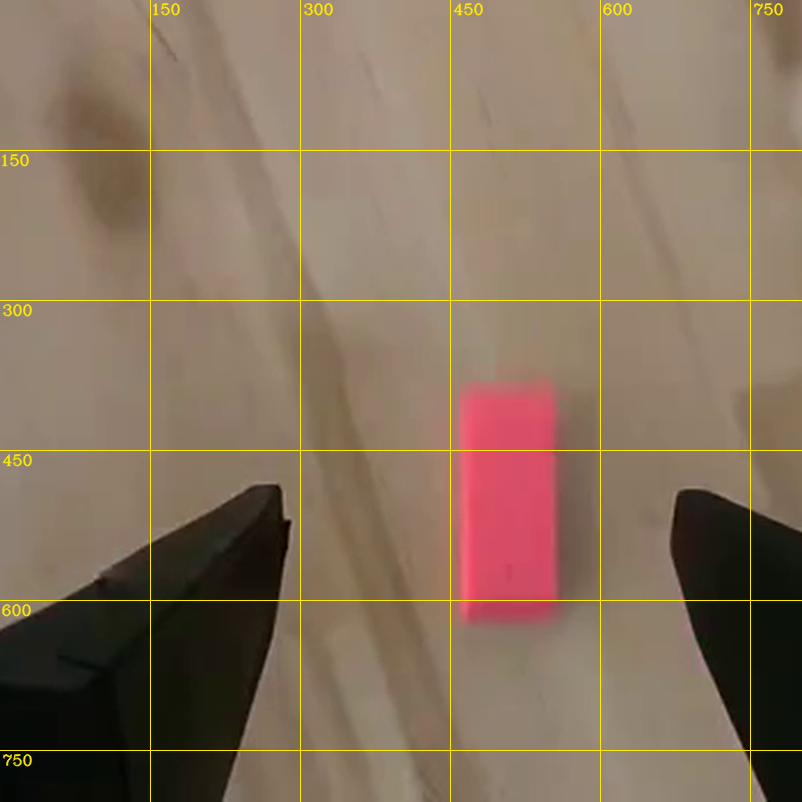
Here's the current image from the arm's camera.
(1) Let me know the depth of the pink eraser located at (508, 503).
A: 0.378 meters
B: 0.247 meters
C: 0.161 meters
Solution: C
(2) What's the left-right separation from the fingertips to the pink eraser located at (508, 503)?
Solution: 0.007 meters right.
